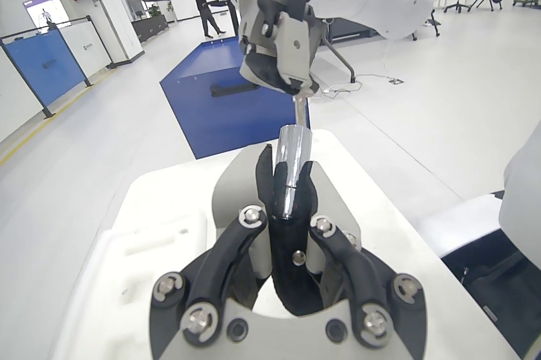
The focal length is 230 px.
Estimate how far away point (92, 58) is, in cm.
455.4
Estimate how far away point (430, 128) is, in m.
1.765
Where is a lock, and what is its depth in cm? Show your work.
Location: (292, 160)
Endpoints: (284, 207), (298, 124)
Size in the image = sqrt((298 - 284)^2 + (207 - 124)^2) = 84 px
Real size ≈ 4.4 cm
Distance from the camera = focal length * real size / size in the image = 230 * 4.4 / 84 = 12.0 cm
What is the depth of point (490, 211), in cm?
69.9
